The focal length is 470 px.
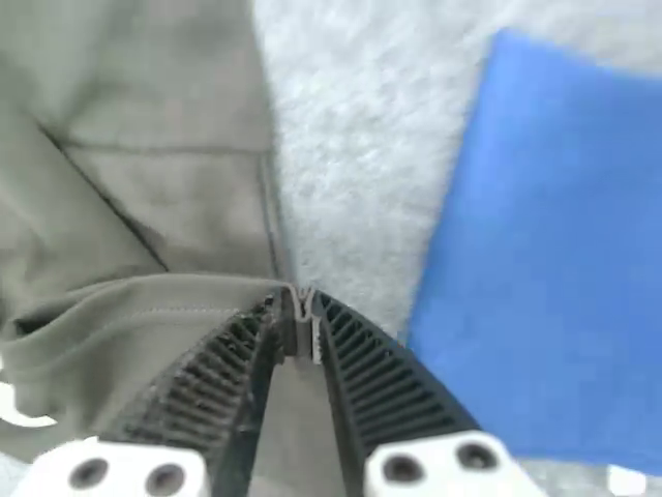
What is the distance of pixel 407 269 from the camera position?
0.603ft

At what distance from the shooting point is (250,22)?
0.156 metres

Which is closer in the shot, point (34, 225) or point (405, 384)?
point (405, 384)

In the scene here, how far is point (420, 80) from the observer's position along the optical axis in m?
0.167

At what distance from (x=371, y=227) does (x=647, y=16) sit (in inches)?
4.96

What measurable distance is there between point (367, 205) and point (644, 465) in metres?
0.155

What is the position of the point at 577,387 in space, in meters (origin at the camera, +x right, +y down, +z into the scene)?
(0.095, 0.055, 0.178)

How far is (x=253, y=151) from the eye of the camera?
0.158 m

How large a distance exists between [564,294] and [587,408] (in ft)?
0.156

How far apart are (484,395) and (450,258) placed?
0.054 metres

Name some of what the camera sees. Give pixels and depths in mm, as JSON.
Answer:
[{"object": "blue shirt", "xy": [559, 269], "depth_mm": 169}]

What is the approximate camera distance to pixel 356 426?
0.086 m

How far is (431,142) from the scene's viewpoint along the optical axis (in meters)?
0.173

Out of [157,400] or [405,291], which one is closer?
[157,400]

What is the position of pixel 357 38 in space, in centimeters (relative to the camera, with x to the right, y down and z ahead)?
(1.0, -6.9, 16.1)

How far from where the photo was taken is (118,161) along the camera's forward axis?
0.505ft

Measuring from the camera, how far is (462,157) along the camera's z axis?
0.559 feet

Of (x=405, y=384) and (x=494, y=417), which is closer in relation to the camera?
(x=405, y=384)
